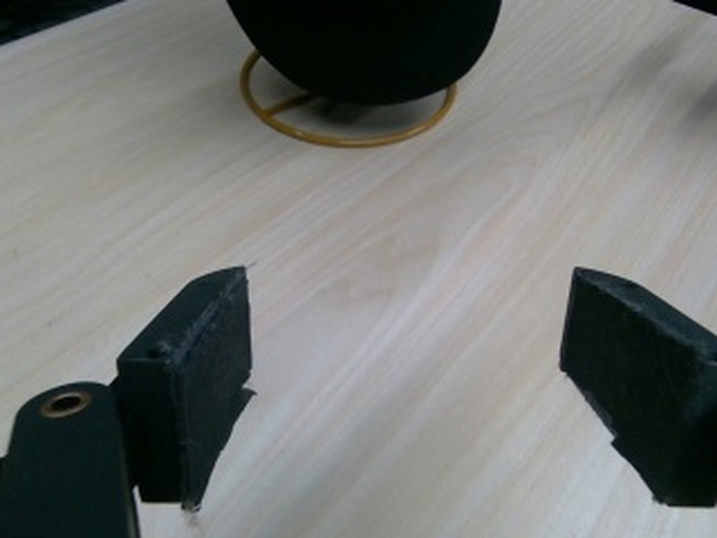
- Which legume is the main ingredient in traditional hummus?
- Chickpeas
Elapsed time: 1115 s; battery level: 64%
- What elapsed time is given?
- The elapsed time given is 1115 s.
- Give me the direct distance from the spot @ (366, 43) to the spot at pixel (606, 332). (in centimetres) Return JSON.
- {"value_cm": 23.4}
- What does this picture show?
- An open gripper with two dark jaws is above a pale wood-grain surface, with a black rounded object and a yellowish ring-shaped piece beyond it.
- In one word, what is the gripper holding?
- Nothing
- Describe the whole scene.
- Two dark, worn gripper jaws reach in from the lower left and right over a light wood-grain surface. Beyond them, near the top of the view, is a smooth black object with a rounded lower edge, above a thin yellow-brown ring. The surface between the jaws is empty.
